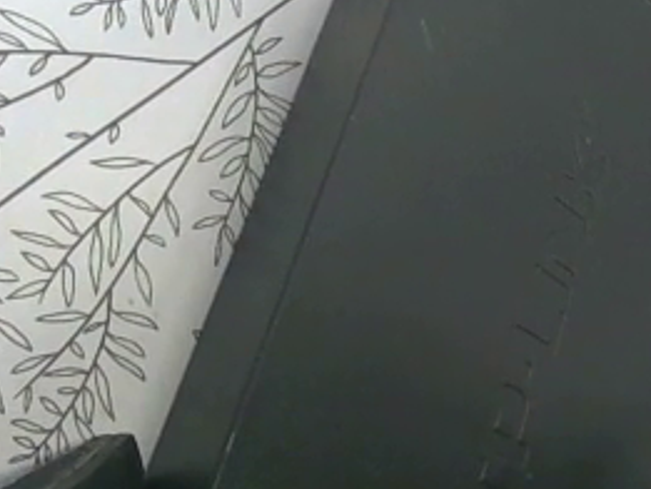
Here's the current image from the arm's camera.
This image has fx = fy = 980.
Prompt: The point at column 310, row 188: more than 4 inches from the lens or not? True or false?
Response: True.

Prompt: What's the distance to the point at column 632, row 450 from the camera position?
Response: 7.1 inches.

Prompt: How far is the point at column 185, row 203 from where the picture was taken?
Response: 6.6 inches.

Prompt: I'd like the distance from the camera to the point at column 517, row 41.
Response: 7.0 inches.

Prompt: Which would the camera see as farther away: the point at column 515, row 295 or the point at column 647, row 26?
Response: The point at column 647, row 26.

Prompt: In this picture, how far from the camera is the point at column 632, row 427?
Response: 7.1 inches.

